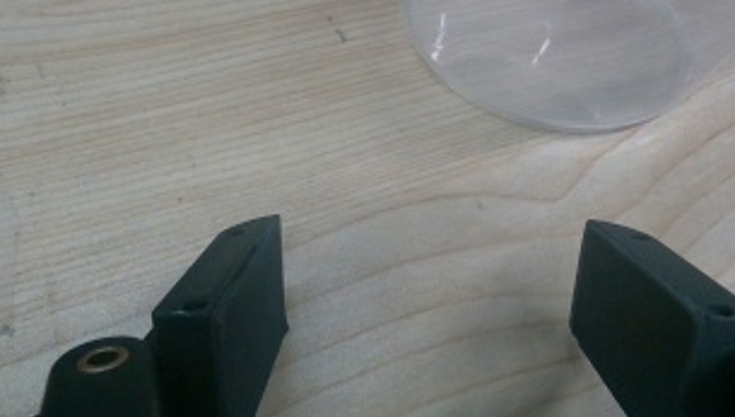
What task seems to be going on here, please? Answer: Possibly reaching toward a clear, round plastic item.
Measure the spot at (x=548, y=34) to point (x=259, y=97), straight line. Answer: 88 mm
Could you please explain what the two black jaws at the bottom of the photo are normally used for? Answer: They are normally used to grasp and hold objects.
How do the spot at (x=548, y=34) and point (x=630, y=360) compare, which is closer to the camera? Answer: point (x=630, y=360)
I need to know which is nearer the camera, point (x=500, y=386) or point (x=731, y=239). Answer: point (x=500, y=386)
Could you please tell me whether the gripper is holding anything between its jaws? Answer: No, nothing is held.
